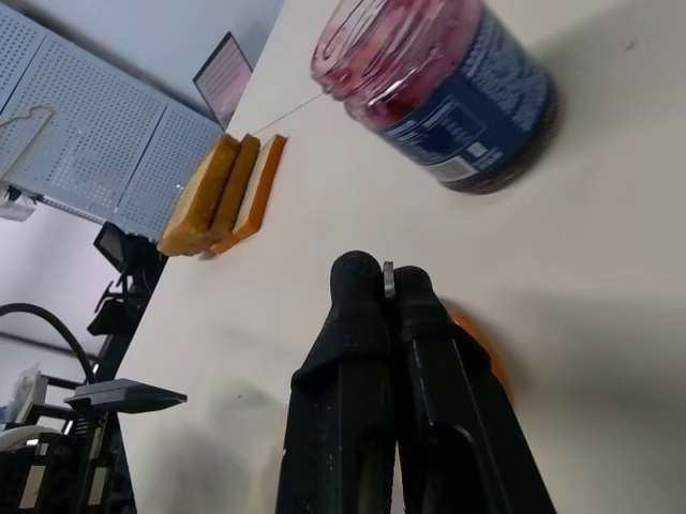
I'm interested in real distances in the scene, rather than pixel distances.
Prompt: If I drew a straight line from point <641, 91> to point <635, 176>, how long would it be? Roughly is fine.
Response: 3cm

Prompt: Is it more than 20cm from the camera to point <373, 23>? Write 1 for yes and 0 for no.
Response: 0

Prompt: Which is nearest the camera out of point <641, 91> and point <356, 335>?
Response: Point <356, 335>

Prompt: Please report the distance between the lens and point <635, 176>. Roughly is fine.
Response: 13cm

